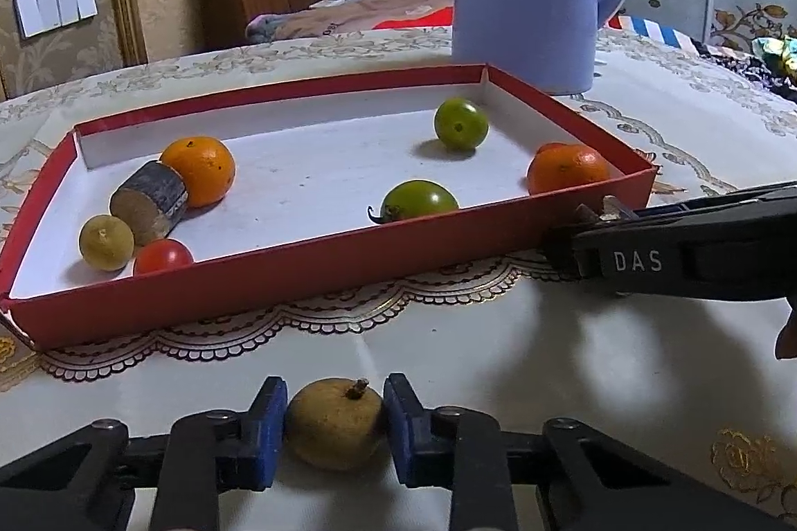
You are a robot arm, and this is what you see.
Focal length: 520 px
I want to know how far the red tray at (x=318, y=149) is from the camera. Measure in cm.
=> It's 33.2 cm away.
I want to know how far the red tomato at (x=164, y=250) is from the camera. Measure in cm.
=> It's 20.9 cm away.
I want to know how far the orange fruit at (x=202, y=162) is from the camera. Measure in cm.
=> It's 26.5 cm away.
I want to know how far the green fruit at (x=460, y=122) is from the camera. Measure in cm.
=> It's 30.4 cm away.
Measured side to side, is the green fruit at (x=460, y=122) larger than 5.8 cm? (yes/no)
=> No
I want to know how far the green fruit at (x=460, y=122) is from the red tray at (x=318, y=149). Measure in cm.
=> roughly 9.3 cm
